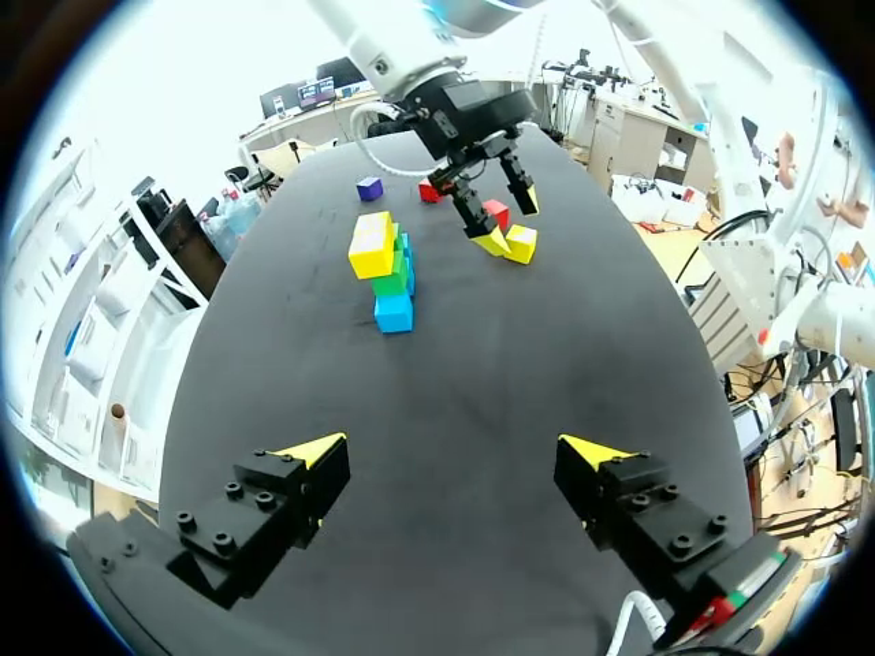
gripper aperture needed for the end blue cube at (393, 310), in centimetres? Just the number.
3.5
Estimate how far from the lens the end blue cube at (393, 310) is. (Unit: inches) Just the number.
10.3
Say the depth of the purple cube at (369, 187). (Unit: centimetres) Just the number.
41.4
